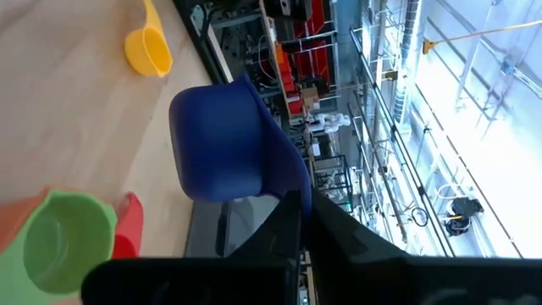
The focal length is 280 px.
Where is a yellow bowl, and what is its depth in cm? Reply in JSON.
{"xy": [146, 43], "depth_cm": 40.1}
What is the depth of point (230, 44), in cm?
355.8
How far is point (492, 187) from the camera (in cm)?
322.5
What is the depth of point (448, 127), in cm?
383.4
